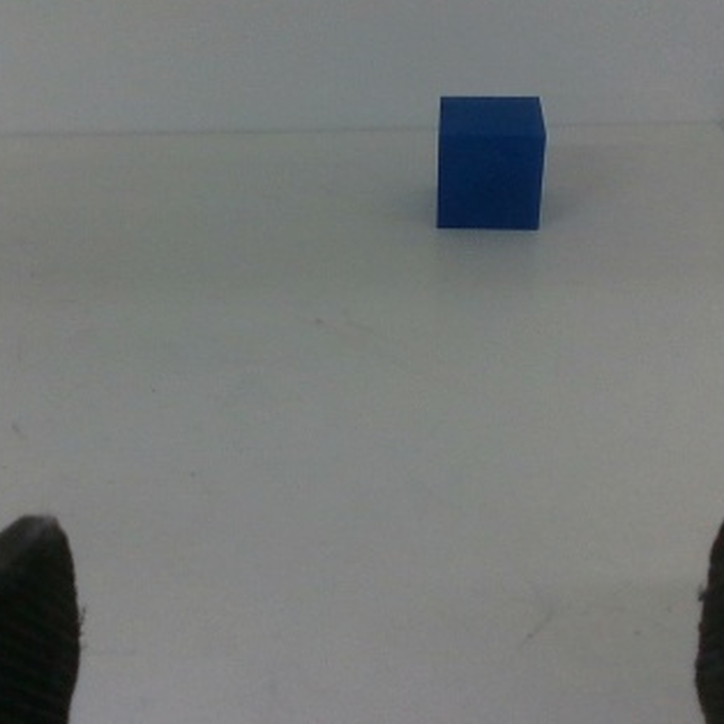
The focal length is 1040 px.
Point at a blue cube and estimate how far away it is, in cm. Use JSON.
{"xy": [492, 162], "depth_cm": 49.7}
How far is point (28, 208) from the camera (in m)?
0.560
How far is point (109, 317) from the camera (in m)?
0.457
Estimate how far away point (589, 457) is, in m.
0.364
